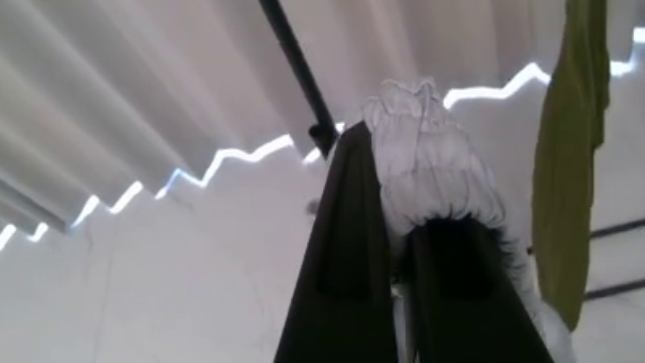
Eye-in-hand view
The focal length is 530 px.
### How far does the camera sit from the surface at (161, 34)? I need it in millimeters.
1274 mm

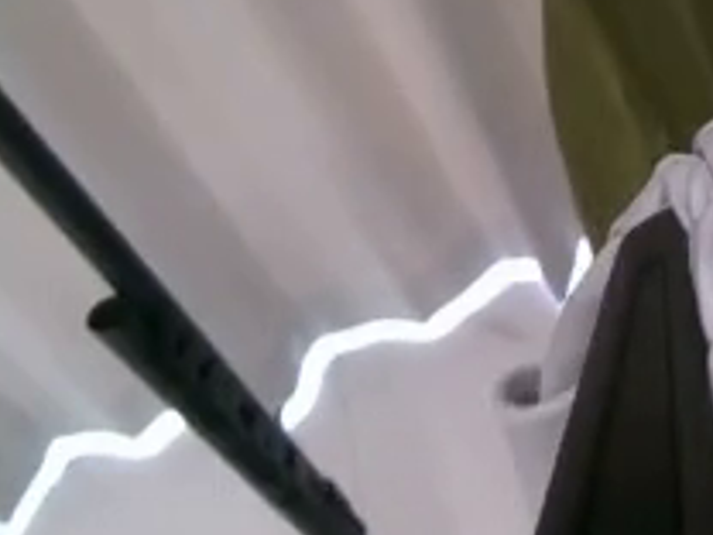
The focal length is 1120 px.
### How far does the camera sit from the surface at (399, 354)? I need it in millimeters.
1502 mm

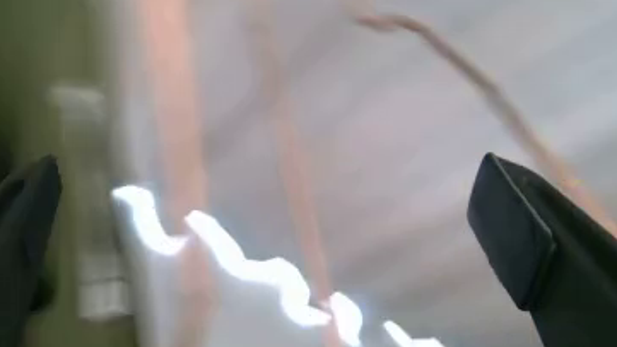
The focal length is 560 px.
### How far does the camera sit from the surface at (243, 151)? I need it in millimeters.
1047 mm

